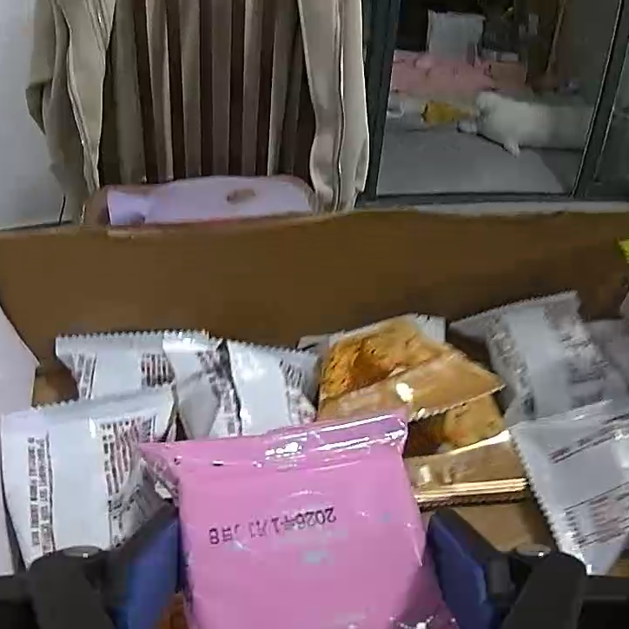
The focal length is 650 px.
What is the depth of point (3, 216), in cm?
148.9
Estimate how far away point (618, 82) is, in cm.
194.9
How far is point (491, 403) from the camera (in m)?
0.24
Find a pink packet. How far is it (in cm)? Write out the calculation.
Position in the image: (313, 592)
Edges: (187, 599), (426, 550)
Size in pixels = sqrt((426 - 187)**2 + (599 - 550)**2) = 244 px
True size ~ 5.3 cm
Depth = focal length * true size / size in pixels = 650 * 5.3 / 244 = 14.1 cm
